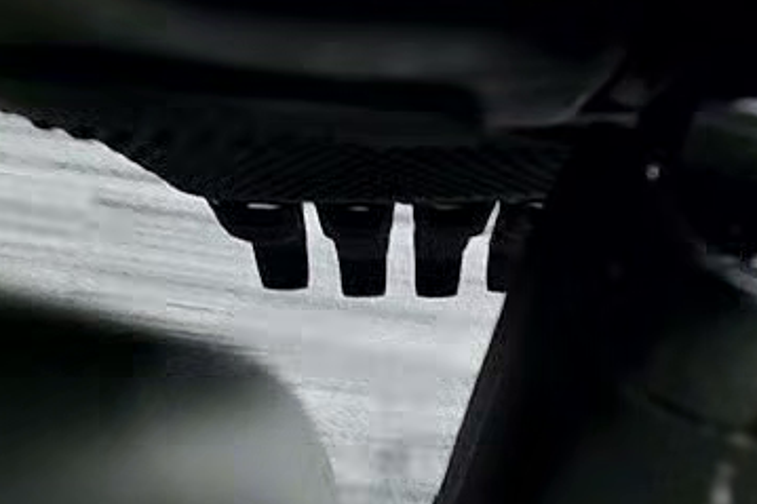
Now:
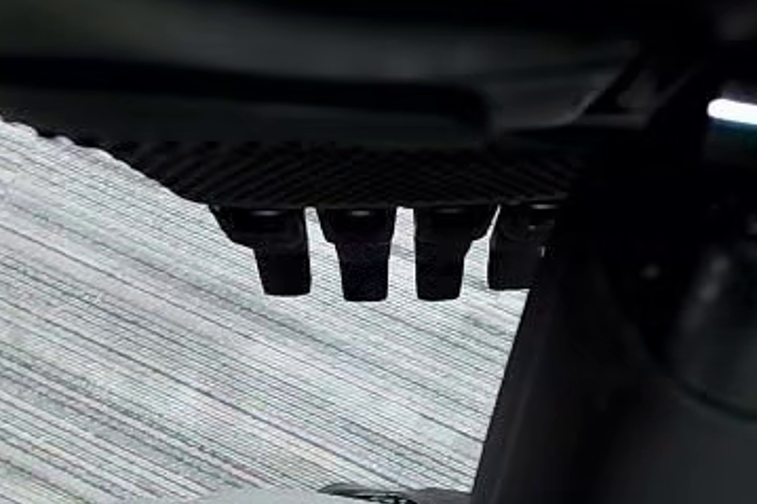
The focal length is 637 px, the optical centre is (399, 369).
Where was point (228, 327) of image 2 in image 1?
[333, 328]
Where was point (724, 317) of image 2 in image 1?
on the gripper
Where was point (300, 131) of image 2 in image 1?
on the gripper
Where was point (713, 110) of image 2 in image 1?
moved
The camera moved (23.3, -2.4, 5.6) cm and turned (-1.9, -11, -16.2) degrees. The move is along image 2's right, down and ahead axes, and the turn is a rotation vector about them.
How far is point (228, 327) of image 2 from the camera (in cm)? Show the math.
Same point in image 1: (333, 328)
Lens distortion: small
Corrected for the turn = (333, 328) rotated by (1.9, 11, 16.2) degrees = (471, 307)
Disparity in x = 471 - 228 = 243 px
Pixels from centre = 471 - 399 = 72 px
Depth = (focal length * move right - pixels from centre * move ahead) / disparity = (637 * 23.3 - 72 * 5.6) / 243 = (14842.1 - 403.2) / 243 = 14438.9 / 243 = 59.4 cm
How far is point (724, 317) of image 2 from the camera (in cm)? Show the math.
Same point in image 1: it moves with the camera, so can't triangulate
Depth by eye ~ 3.9 cm
